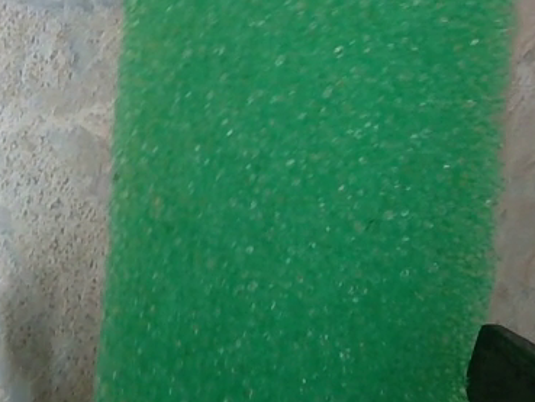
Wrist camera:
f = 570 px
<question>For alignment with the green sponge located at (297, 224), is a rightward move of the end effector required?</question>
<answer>Yes.</answer>
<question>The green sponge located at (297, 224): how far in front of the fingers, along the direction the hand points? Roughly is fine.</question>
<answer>1 in.</answer>
